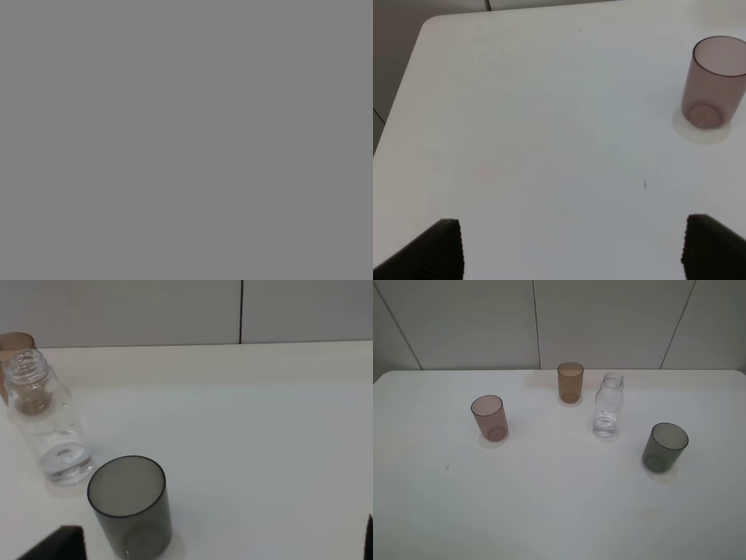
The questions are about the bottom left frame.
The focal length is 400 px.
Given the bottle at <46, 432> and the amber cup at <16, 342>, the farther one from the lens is the amber cup.
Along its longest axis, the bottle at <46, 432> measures 15.1 cm.
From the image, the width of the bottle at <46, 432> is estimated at 5.8 cm.
